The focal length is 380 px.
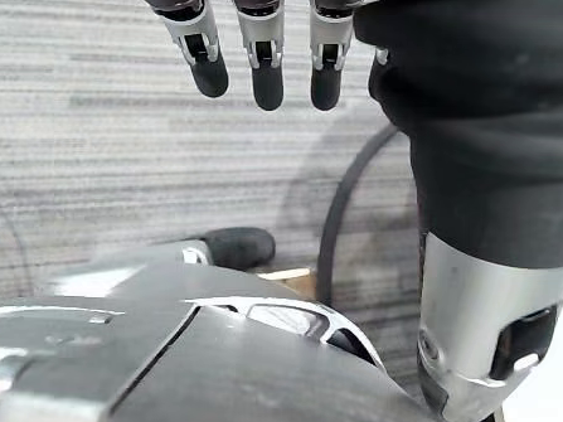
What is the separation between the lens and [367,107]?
0.64 meters

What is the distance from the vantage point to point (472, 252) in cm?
6.7

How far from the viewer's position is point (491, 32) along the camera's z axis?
46mm

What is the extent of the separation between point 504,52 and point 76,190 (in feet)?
1.93

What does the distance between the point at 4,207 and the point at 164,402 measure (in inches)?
22.16

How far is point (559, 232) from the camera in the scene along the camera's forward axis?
0.194 feet

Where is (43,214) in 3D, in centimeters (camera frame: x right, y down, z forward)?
(-31.9, 0.4, 53.8)

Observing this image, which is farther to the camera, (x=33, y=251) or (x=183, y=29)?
(x=33, y=251)

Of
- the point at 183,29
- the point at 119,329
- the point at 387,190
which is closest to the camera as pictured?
the point at 119,329

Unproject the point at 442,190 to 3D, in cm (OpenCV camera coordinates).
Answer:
(2.9, -0.4, 6.6)

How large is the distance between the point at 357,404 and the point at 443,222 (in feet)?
0.17

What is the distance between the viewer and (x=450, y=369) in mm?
84

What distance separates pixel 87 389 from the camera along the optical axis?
0.09 metres

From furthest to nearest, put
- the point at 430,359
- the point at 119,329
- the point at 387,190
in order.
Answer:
the point at 387,190
the point at 119,329
the point at 430,359

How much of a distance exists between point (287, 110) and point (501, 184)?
0.58 metres

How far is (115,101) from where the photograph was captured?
0.57 m

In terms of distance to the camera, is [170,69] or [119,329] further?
[170,69]

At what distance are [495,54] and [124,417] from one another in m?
0.09

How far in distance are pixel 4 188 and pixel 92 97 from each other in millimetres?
168

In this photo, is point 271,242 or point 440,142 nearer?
point 440,142

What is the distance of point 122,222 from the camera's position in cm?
55.1

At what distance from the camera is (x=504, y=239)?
0.06 meters

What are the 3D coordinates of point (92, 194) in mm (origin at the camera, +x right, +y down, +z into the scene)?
(-262, -24, 550)
